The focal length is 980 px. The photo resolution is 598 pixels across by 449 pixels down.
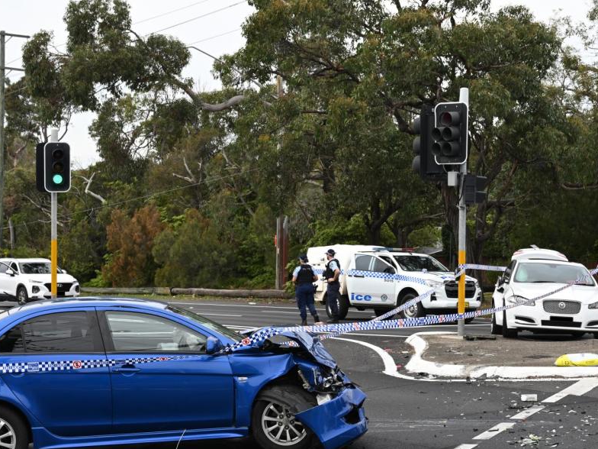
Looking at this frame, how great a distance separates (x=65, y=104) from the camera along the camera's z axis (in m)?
40.9

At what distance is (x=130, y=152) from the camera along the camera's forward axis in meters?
51.4

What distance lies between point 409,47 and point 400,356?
1458 cm

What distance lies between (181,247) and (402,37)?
78.2 ft

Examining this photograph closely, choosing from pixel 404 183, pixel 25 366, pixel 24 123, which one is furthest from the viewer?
pixel 24 123

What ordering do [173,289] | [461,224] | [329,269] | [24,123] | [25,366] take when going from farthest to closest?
[24,123] > [173,289] > [329,269] > [461,224] > [25,366]

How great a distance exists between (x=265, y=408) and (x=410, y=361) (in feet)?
22.8

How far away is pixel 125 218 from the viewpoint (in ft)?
185

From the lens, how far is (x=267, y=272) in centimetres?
5000

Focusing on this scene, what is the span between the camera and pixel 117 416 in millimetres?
8264

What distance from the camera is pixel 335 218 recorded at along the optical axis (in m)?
40.4

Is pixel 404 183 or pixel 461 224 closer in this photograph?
pixel 461 224

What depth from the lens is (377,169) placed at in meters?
33.7

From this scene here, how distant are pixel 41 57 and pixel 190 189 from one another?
21.4m

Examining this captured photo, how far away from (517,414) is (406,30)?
20.2m

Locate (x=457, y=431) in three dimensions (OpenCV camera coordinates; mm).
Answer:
(1563, 2045, 9680)

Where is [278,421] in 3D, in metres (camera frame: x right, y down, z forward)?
(-0.18, 1.72, 8.55)

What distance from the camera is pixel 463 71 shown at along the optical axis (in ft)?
98.6

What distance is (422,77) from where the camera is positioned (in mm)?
28618

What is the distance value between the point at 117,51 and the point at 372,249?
15374mm

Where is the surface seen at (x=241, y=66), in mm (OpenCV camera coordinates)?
(-1942, -5328, 33168)

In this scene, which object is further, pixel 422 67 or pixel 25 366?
pixel 422 67

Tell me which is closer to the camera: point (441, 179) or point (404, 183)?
point (441, 179)
